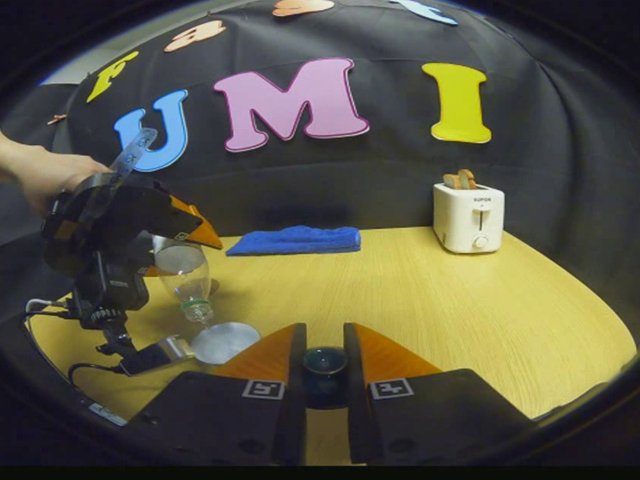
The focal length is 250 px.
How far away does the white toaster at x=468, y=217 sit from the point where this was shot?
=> 43 cm
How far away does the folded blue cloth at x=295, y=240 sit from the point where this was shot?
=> 65 cm
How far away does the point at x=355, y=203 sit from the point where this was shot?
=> 66 cm
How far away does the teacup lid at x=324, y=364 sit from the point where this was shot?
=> 10 cm
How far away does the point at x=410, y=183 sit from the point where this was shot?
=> 61 cm
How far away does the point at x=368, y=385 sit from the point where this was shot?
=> 7 cm
